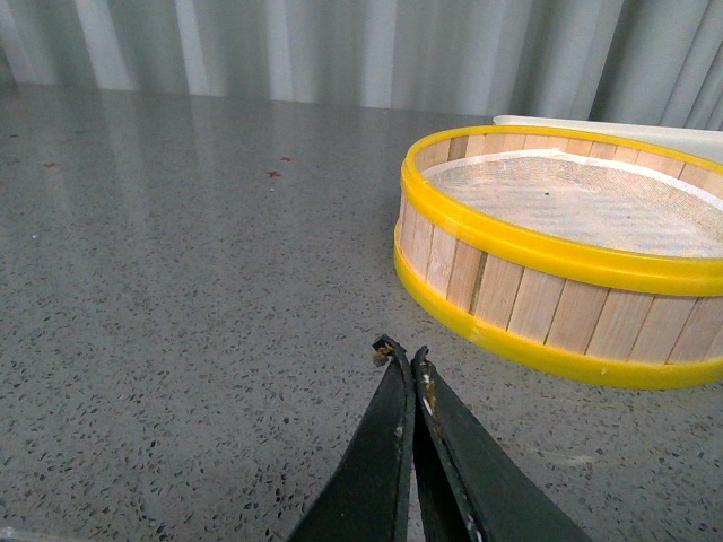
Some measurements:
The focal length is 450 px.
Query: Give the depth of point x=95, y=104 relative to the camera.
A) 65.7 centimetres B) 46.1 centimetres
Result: A
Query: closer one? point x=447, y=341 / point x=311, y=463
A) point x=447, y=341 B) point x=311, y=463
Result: B
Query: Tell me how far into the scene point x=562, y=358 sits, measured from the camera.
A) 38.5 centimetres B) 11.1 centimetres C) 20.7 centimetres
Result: C
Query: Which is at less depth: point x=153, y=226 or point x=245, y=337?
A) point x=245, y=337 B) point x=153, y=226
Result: A
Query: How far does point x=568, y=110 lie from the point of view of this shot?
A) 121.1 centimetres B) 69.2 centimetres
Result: B
